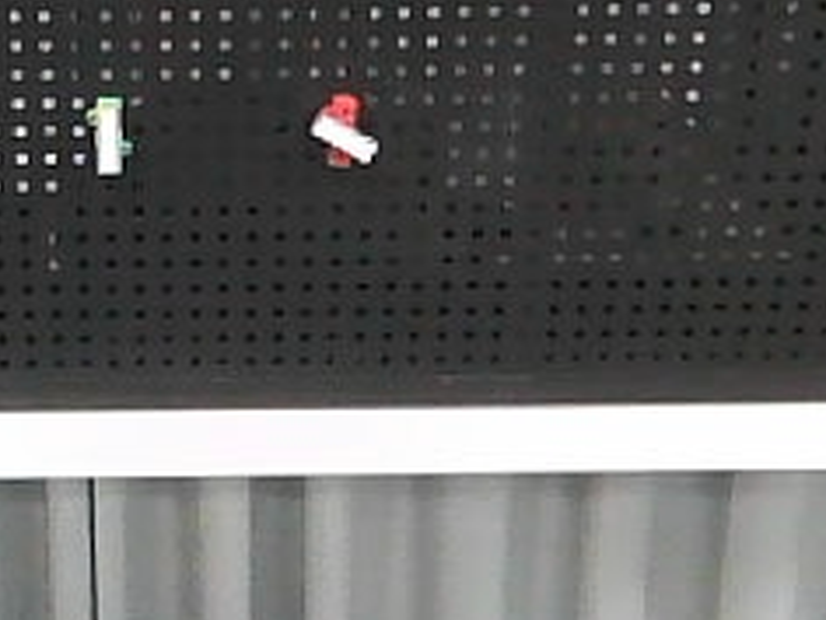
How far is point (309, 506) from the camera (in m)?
1.873
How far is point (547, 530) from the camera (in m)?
1.899
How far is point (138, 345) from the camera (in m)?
0.991
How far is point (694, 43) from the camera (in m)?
0.926
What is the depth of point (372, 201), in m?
0.962
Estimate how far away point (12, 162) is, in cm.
93.8
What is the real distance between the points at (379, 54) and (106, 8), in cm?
14.7
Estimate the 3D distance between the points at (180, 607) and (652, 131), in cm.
112.0
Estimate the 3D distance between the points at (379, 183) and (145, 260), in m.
0.139
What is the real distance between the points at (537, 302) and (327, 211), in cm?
13.4
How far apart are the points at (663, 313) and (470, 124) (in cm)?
16.0
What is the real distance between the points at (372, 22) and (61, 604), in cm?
110.0
